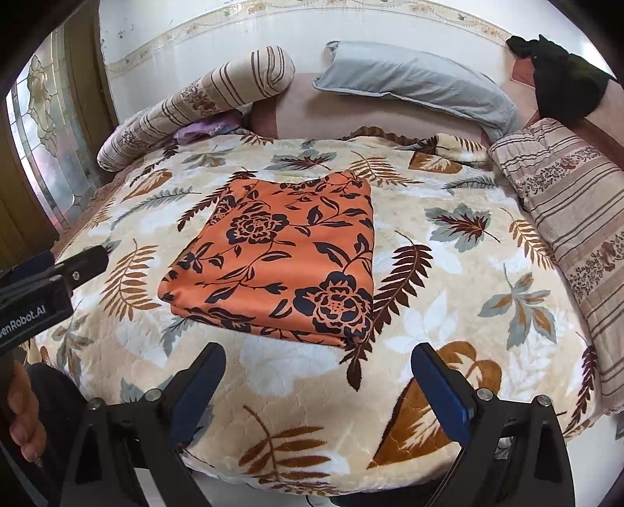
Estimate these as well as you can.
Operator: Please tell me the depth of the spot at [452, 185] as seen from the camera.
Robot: about 17.7 in
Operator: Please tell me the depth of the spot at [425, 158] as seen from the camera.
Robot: about 20.1 in
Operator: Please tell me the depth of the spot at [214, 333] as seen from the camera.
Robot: about 9.7 in
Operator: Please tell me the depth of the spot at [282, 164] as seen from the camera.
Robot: about 20.1 in
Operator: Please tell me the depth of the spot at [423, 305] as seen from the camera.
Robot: about 10.6 in
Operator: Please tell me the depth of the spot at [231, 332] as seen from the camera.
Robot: about 9.7 in
